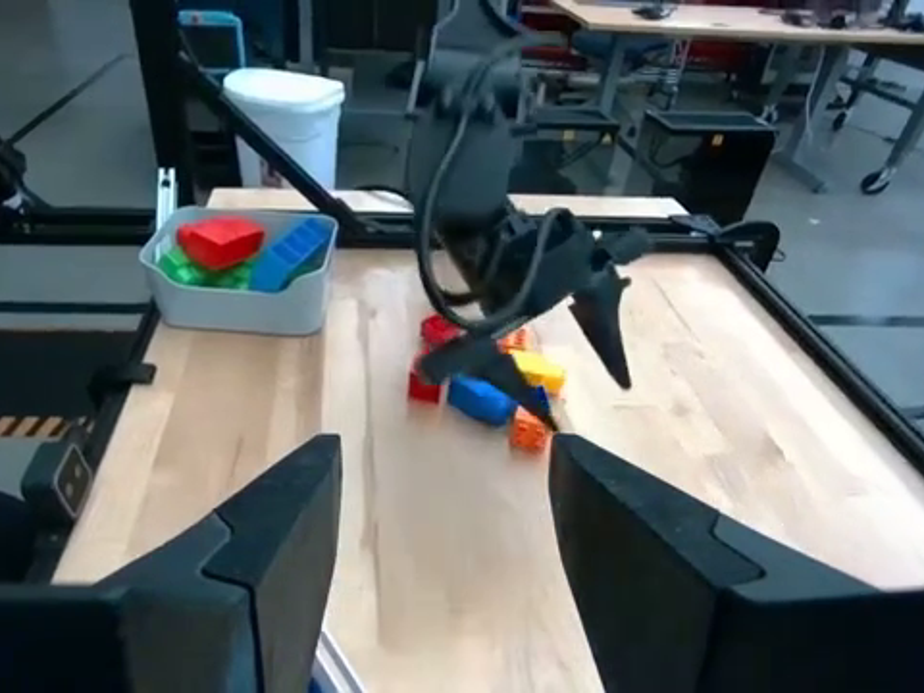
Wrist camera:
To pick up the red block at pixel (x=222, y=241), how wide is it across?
Close to 8.8 centimeters.
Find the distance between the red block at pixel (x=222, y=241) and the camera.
It's about 65.8 centimeters away.
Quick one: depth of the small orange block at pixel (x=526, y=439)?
54.9 centimeters or so.
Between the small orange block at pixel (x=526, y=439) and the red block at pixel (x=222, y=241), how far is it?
My estimate is 36.9 centimeters.
